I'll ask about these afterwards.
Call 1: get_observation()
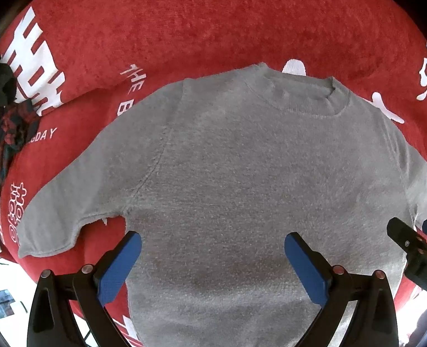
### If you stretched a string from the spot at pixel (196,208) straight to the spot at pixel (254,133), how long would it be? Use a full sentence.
The segment joining the spot at pixel (196,208) and the spot at pixel (254,133) has a length of 106 mm.

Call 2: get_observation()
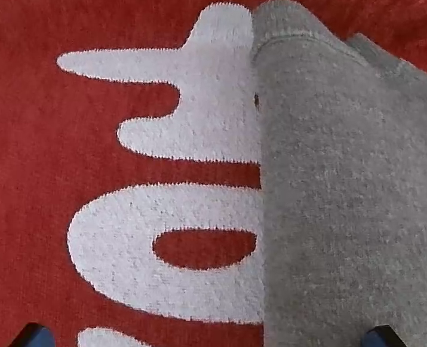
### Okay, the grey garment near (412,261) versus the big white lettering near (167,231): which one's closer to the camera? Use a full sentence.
Between the grey garment near (412,261) and the big white lettering near (167,231), the one more in the foreground is the grey garment.

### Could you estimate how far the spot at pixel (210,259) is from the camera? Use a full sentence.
The spot at pixel (210,259) sits 171 mm from the camera.

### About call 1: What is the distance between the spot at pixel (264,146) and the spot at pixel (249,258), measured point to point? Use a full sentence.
The spot at pixel (264,146) and the spot at pixel (249,258) sit about 121 mm from each other.

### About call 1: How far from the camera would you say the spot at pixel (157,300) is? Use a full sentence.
The spot at pixel (157,300) lies at roughly 146 mm from the camera.

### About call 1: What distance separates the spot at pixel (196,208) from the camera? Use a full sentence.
In camera coordinates, the spot at pixel (196,208) has a depth of 175 mm.

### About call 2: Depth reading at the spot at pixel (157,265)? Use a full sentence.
The distance from the camera to the spot at pixel (157,265) is 168 mm.

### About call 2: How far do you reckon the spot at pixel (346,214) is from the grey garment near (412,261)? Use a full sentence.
Between the spot at pixel (346,214) and the grey garment near (412,261), the distance is 31 mm.

